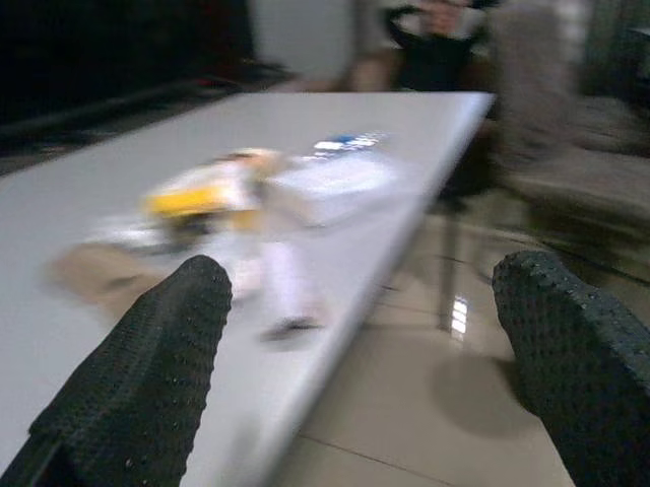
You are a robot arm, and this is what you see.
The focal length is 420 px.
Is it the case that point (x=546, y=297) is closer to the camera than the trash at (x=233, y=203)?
Yes
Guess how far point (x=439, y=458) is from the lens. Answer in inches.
34.9 inches
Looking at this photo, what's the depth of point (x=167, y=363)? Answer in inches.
2.7 inches
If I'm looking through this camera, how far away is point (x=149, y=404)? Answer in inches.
2.5 inches
